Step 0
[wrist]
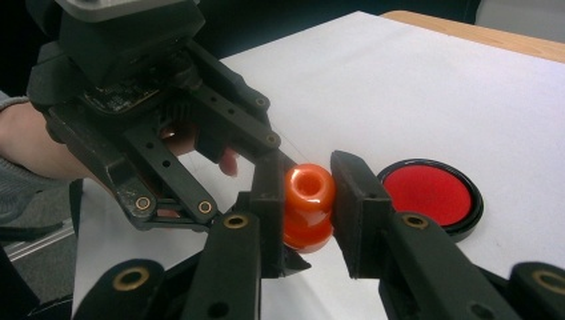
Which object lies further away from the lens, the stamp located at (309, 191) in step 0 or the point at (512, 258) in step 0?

I think the point at (512, 258) in step 0.

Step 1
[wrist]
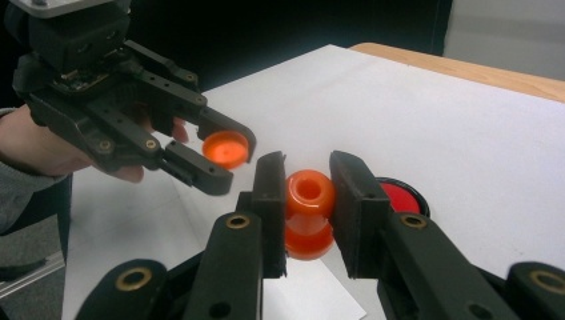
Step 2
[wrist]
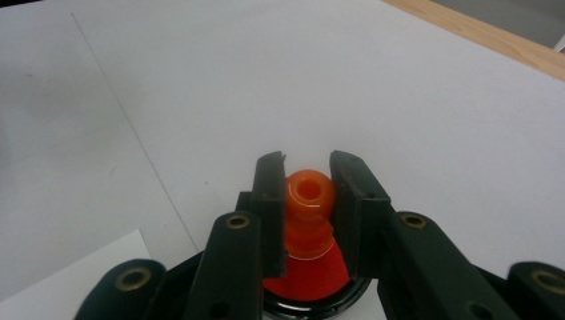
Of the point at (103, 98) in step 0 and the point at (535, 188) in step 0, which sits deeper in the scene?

I'd go with the point at (535, 188) in step 0.

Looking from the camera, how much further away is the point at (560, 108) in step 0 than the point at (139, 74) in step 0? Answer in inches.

That's about 5.5 inches.

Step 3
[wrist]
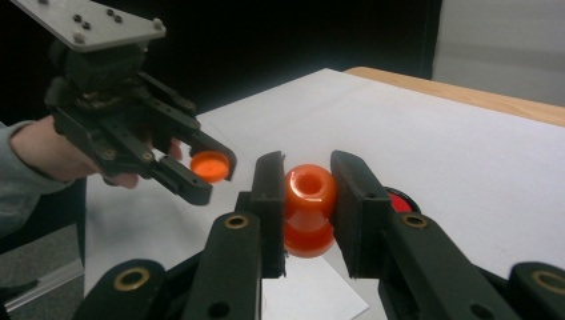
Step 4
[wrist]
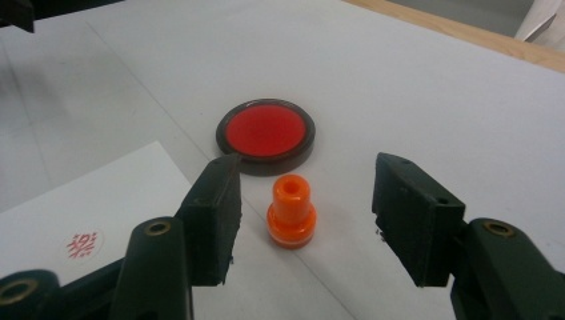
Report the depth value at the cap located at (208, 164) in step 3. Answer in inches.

It's about 8.0 inches away.

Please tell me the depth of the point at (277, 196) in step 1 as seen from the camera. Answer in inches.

Roughly 3.0 inches from the viewpoint.

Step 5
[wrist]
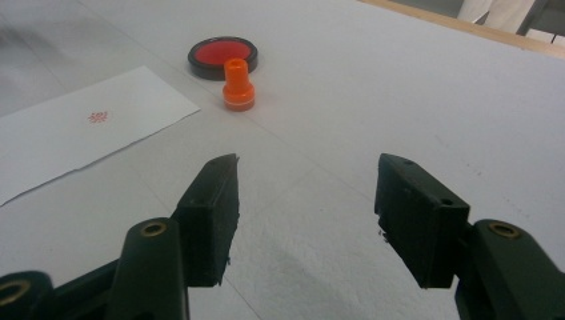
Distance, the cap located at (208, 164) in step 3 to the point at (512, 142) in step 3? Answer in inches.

My estimate is 13.0 inches.

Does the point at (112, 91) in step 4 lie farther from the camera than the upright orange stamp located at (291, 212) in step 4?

yep

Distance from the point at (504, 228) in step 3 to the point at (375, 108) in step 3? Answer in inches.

10.0 inches or so.

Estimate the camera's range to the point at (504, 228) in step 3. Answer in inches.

Depth: 9.0 inches.

